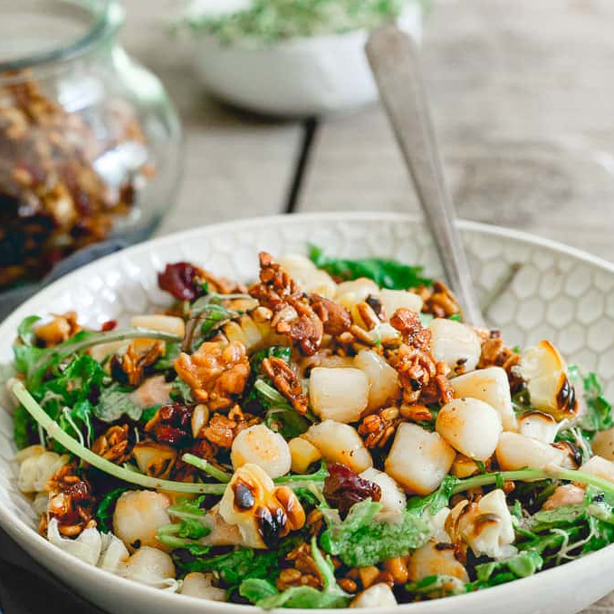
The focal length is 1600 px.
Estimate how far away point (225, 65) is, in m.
0.648
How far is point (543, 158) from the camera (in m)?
0.637
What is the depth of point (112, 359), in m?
0.422
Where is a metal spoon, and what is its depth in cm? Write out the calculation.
Position in the image: (420, 153)
Edges: (381, 27), (474, 325)
Apparent size = √((474 - 381)² + (325 - 27)²) = 312 px
Physical size ≈ 9.5 cm
Depth = focal length · physical size / apparent size = 1600 · 9.5 / 312 = 48.7 cm
